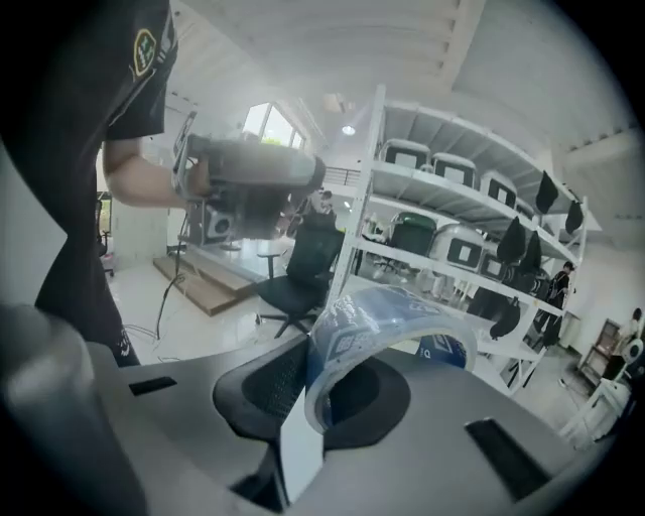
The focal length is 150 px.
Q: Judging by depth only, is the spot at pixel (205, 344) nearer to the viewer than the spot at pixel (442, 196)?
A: No
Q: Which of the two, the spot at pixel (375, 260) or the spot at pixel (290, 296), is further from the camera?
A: I'd go with the spot at pixel (375, 260).
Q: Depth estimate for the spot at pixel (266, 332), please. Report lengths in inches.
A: Around 49.9 inches.
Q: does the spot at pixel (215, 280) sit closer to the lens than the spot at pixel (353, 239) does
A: No
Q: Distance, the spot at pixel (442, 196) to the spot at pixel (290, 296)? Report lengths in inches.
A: The distance is about 48.3 inches.
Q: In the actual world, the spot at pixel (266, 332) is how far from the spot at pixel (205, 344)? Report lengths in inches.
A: Roughly 21.0 inches.
